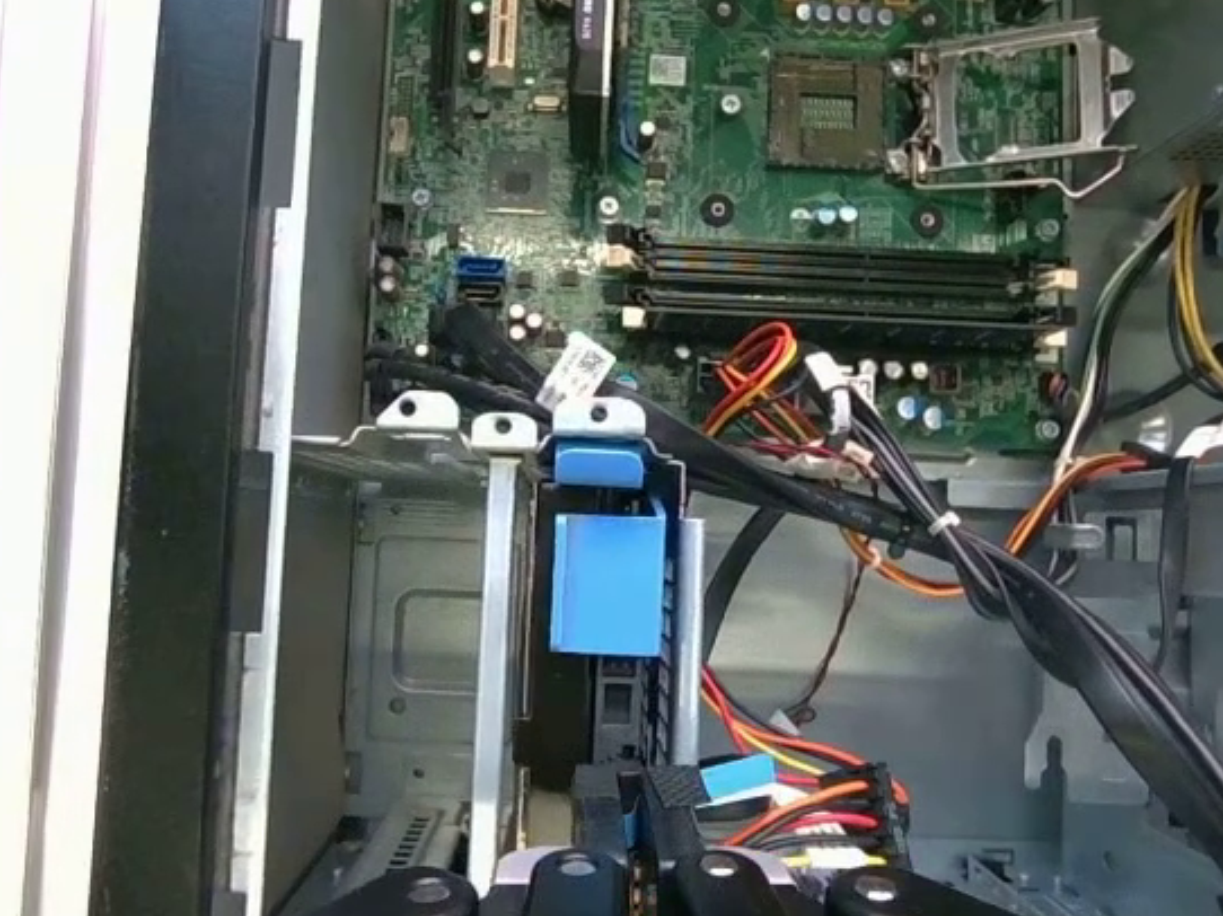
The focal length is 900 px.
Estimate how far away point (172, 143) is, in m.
0.15
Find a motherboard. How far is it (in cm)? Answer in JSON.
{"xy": [673, 136], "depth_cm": 31.9}
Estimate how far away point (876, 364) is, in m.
0.31
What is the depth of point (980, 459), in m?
0.32
